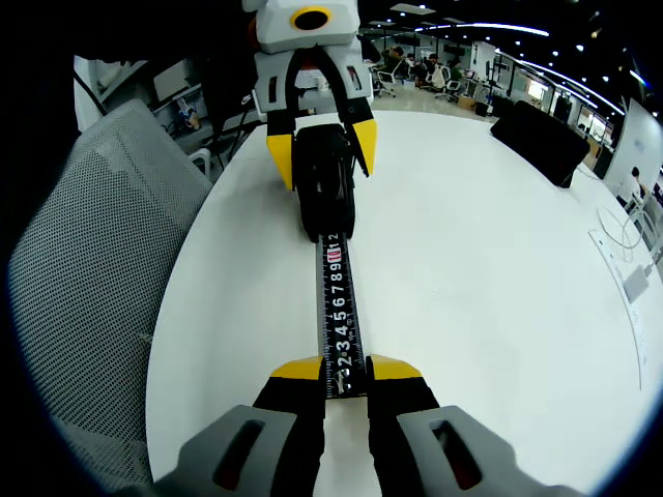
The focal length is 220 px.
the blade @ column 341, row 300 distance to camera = 14.7 centimeters
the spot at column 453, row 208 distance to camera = 20.7 centimeters
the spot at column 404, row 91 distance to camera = 359.8 centimeters
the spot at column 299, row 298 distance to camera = 15.6 centimeters
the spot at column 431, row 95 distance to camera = 349.6 centimeters
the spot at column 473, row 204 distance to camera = 21.0 centimeters
